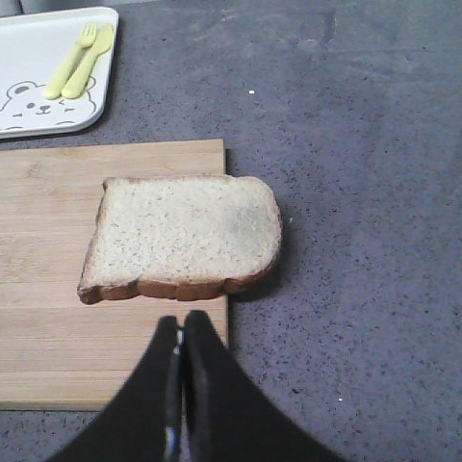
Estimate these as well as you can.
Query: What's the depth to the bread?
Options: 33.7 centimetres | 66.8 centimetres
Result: 33.7 centimetres
